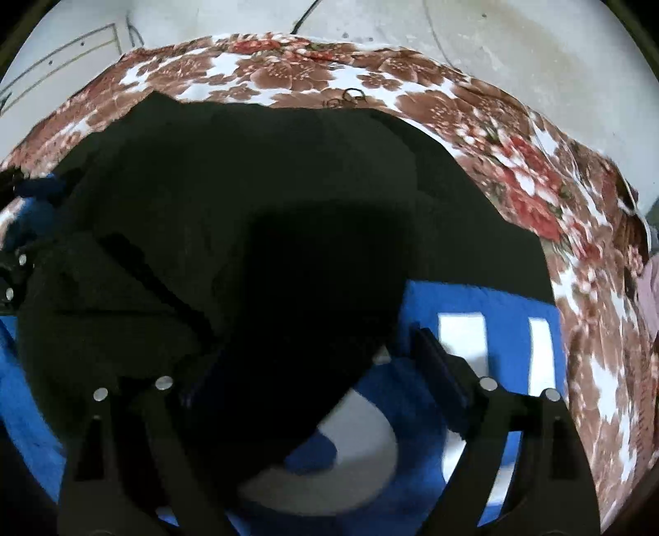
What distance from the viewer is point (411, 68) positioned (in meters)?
0.401

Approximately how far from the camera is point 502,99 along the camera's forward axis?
14.72 inches

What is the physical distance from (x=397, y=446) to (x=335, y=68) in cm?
57.0

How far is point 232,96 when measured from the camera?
29.3 cm

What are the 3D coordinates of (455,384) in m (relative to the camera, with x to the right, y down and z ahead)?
(0.042, 0.039, 0.070)

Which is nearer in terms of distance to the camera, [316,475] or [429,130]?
[316,475]

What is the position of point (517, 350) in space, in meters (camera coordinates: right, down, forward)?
(0.100, 0.044, 0.102)

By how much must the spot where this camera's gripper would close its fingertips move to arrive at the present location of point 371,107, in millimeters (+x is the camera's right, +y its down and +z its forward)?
(66, -290, 213)

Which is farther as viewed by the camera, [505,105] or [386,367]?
[505,105]

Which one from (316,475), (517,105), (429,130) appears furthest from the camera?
(517,105)

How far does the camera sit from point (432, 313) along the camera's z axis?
0.372ft

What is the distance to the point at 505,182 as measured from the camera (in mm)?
281

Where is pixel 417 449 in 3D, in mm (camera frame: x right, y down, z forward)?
(37, 77, 82)

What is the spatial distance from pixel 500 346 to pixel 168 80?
64.9cm

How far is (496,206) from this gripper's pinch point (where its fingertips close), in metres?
0.250

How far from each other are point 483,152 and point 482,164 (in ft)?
0.206

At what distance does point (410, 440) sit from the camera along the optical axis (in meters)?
0.085

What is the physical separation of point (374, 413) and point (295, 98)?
1.271ft

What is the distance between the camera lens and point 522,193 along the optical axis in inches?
11.21

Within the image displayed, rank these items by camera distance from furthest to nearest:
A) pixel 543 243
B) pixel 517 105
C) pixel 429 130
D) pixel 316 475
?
pixel 517 105, pixel 429 130, pixel 543 243, pixel 316 475

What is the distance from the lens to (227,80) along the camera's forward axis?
345 mm

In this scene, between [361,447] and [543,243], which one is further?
[543,243]

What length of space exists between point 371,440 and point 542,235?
323mm

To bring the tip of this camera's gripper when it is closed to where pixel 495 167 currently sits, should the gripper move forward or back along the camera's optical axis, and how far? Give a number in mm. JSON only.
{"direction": "forward", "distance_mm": 174}

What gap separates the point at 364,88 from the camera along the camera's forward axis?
1.204 ft

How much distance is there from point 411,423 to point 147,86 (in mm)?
646

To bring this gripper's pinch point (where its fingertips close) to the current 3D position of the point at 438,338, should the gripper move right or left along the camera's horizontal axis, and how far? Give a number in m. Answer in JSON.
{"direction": "right", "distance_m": 0.050}
